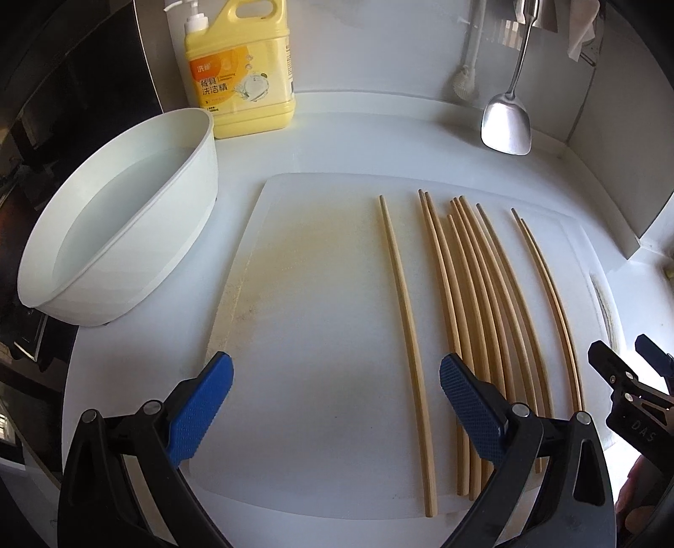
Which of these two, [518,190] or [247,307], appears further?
[518,190]

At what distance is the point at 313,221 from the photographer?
20.7 centimetres

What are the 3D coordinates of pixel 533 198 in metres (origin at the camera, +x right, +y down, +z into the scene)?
(0.255, -0.108, 0.252)

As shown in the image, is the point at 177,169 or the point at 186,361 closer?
the point at 186,361

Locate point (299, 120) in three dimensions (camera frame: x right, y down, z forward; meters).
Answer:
(-0.058, -0.249, 0.341)

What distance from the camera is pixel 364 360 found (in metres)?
0.148

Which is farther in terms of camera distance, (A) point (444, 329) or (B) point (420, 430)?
(A) point (444, 329)

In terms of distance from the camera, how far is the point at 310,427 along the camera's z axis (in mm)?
128

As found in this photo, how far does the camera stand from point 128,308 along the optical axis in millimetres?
165

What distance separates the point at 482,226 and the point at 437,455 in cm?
18.9

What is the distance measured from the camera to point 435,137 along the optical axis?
1.036 ft

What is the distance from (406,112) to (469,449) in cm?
44.2

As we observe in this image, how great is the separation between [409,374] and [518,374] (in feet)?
0.263

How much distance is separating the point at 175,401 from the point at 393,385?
0.378 ft

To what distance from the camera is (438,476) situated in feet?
0.358

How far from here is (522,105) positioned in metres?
0.249

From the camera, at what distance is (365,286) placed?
17.4cm
